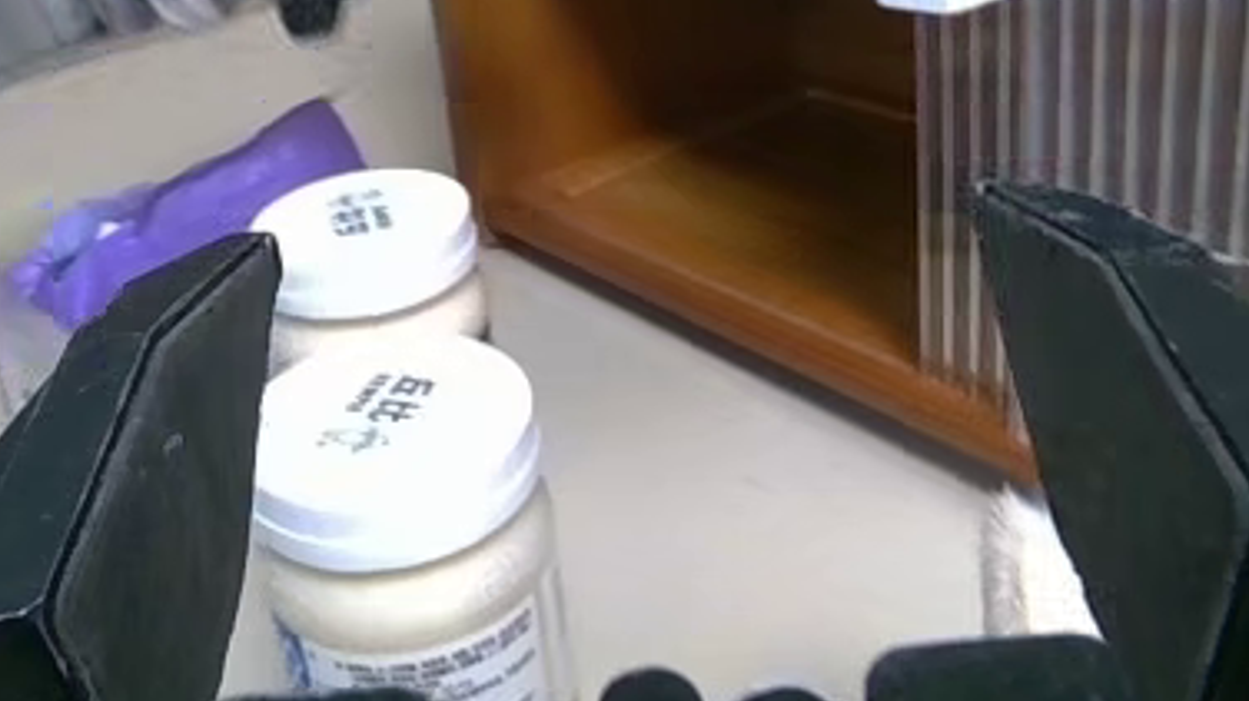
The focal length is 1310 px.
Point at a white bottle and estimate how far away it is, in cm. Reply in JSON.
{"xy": [400, 490], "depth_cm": 20.0}
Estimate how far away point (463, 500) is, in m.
0.203
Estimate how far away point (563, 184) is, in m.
0.479
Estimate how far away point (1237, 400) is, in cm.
7.3
